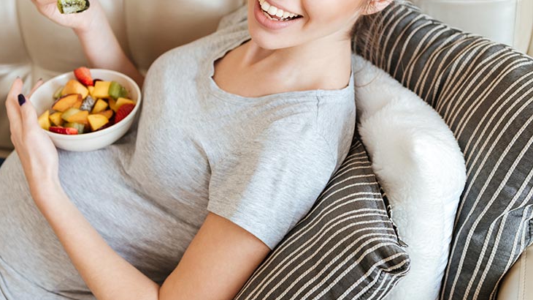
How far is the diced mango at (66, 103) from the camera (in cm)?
112.6
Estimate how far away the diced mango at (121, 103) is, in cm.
116.3
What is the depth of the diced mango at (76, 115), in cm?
110.9
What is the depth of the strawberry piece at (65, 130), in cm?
108.2
